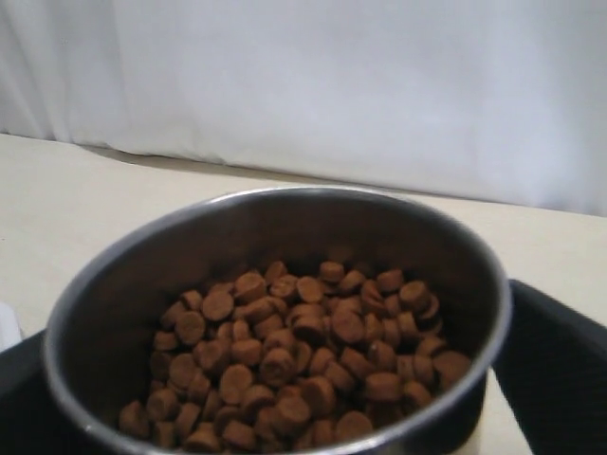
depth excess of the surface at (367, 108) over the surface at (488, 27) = 50 mm
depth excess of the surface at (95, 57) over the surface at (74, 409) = 360 mm
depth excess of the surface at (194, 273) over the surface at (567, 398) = 61 mm
